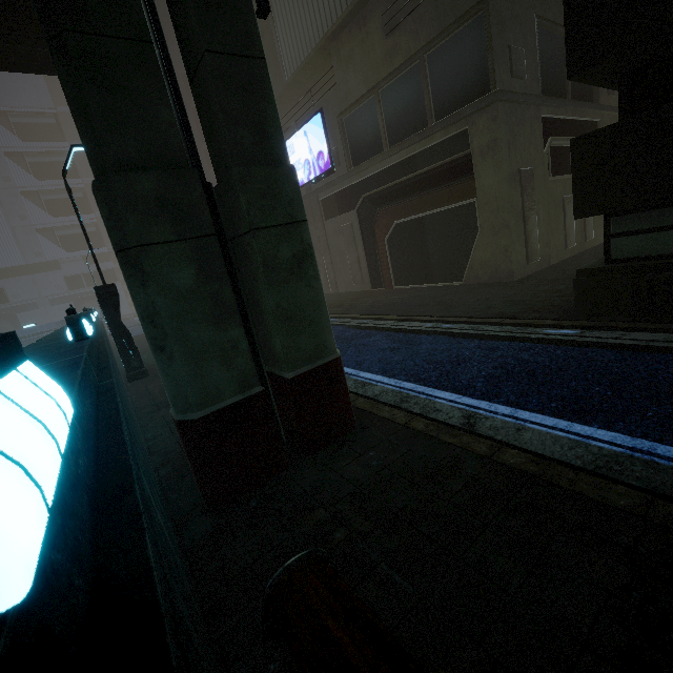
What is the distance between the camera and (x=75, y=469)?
4.19 feet

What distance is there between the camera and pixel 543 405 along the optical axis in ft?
14.3

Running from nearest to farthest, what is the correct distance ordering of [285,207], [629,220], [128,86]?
[128,86] → [285,207] → [629,220]

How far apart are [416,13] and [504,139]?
231 inches

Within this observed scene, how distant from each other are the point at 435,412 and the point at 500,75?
12210 millimetres

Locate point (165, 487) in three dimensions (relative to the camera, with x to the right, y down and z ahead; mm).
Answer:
(-2253, 1990, 4438)

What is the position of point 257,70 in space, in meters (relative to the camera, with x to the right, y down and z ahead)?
(-0.88, -2.93, 3.71)

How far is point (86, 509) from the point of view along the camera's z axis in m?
1.22

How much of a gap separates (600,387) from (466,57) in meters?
12.7

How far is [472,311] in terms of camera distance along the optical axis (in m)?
9.52

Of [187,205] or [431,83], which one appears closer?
[187,205]

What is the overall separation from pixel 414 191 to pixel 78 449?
51.5 ft

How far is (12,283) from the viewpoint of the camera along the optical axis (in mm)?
55469

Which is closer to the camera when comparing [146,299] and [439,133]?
[146,299]

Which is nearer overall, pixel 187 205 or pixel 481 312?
pixel 187 205

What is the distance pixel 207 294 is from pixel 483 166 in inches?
483

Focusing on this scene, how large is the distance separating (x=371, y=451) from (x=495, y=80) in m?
12.8

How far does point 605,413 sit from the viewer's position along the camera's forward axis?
3912mm

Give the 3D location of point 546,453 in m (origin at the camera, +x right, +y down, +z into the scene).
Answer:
(2.20, 1.23, 3.54)

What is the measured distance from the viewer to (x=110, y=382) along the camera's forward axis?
3.63 metres

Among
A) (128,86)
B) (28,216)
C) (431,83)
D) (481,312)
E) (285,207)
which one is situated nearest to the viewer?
(128,86)

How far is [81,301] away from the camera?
200 ft

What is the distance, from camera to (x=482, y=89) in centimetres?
1159
